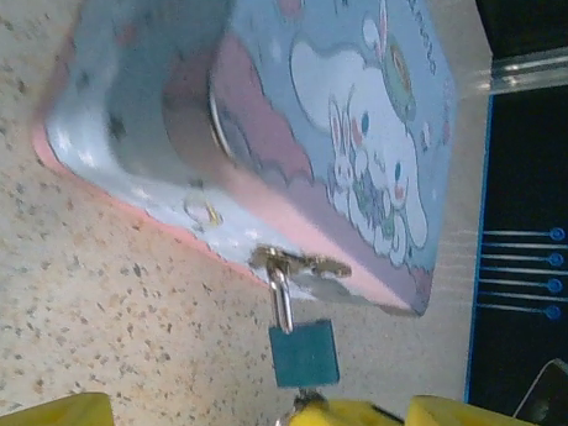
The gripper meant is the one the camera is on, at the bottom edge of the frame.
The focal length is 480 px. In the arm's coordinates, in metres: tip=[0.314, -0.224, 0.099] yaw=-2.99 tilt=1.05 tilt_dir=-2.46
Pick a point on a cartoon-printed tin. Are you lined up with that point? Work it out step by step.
Cartoon-printed tin: at (256, 95)
Where the gripper would land if lowered vertically: (13, 353)
Error right in the picture ≈ 0.017 m
Error up in the picture ≈ 0.068 m
Picture right, in the arm's axes = (cos(yaw), sin(yaw)) = (cos(-2.99), sin(-2.99)) = (-0.989, -0.151)
Picture up, in the arm's axes = (-sin(yaw), cos(yaw)) = (0.151, -0.989)
Move = error right * picture right + error up * picture up = 0.017 * (-0.989, -0.151) + 0.068 * (0.151, -0.989) = (-0.007, -0.070) m
New position = tip + move = (0.314, -0.224) + (-0.007, -0.070) = (0.307, -0.294) m
Length of the move = sqrt((-0.007)^2 + (-0.070)^2) = 0.070 m
Lined up (within 0.02 m)? 0.070 >= 0.02, so no
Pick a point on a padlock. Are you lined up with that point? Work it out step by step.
Padlock: at (303, 347)
Where the gripper would land if lowered vertically: (13, 353)
Error right in the picture ≈ 0.085 m
Error up in the picture ≈ -0.007 m
Picture right, in the arm's axes = (cos(yaw), sin(yaw)) = (cos(-2.99), sin(-2.99)) = (-0.989, -0.151)
Picture up, in the arm's axes = (-sin(yaw), cos(yaw)) = (0.151, -0.989)
Move = error right * picture right + error up * picture up = 0.085 * (-0.989, -0.151) + (-0.007) * (0.151, -0.989) = (-0.085, -0.006) m
New position = tip + move = (0.314, -0.224) + (-0.085, -0.006) = (0.229, -0.230) m
Length of the move = sqrt((-0.085)^2 + (-0.006)^2) = 0.085 m
Lined up (within 0.02 m)? 0.085 >= 0.02, so no
